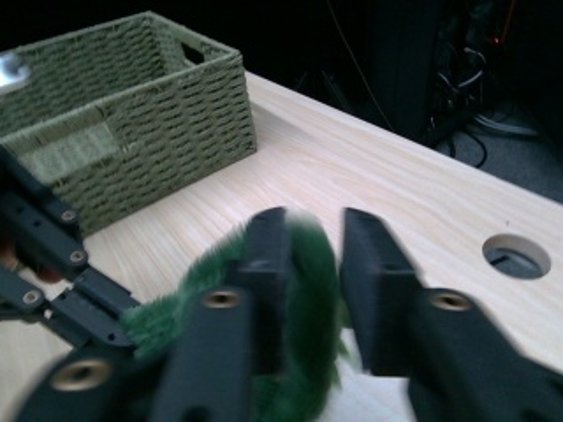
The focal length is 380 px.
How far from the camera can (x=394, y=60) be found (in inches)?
52.72

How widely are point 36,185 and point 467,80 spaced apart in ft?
5.44

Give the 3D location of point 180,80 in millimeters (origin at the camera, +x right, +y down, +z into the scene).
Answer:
(-98, -127, 368)

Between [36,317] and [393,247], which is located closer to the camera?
[393,247]

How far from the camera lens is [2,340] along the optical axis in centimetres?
30.3

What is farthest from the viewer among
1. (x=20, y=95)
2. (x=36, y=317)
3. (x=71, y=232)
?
(x=20, y=95)

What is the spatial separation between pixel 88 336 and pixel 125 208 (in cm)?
25.6

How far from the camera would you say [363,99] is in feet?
4.99

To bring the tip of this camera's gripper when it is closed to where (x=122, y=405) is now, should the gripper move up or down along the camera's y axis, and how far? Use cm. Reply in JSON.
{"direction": "down", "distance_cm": 2.2}

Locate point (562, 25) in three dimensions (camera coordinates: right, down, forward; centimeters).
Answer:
(90.2, -59.7, 123.4)

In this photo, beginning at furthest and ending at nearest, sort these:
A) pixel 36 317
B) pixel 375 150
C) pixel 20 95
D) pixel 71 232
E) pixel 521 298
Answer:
pixel 20 95 → pixel 375 150 → pixel 521 298 → pixel 71 232 → pixel 36 317

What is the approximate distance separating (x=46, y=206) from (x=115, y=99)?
0.19 meters

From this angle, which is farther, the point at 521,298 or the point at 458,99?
the point at 458,99

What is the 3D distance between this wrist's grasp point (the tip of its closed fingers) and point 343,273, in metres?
0.02

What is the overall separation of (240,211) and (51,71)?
355 mm

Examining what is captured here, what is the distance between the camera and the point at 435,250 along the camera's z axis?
32.6 cm

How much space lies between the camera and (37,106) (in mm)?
523

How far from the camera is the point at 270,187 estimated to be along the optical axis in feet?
1.35

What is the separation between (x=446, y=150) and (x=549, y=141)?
0.36 meters

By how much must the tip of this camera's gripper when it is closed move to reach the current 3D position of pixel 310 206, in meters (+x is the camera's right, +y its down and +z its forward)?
(0.022, -0.011, 0.271)

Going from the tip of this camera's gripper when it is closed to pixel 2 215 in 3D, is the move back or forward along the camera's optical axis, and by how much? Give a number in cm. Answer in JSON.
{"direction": "forward", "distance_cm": 5.9}

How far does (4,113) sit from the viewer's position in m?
0.50

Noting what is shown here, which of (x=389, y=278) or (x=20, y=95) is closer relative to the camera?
(x=389, y=278)

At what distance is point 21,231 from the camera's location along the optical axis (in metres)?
0.17

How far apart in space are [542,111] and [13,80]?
160.9 centimetres

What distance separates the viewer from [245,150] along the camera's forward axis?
45.6 centimetres

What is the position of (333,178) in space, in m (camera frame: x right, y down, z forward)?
(0.056, -0.035, 0.414)
